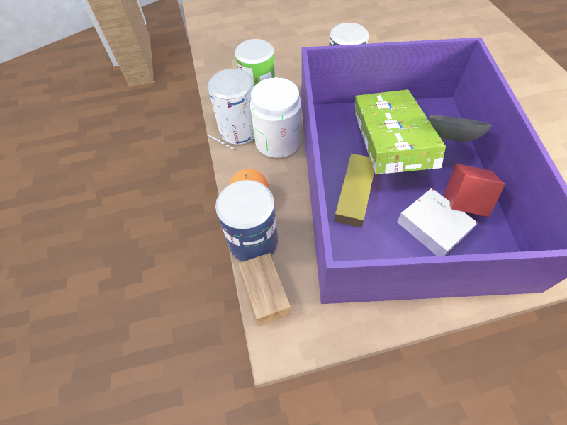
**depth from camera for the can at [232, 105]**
Close to 0.569 metres.

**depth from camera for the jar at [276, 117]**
Close to 0.549 metres.

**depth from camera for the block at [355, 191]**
Close to 0.554 metres.

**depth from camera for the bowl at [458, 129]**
Close to 0.508 metres.

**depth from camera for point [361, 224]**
Close to 0.538 metres.

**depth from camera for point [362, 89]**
Close to 0.669 metres.

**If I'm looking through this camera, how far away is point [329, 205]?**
I'd say 0.570 metres.

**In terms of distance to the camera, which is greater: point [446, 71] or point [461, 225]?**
Farther: point [446, 71]

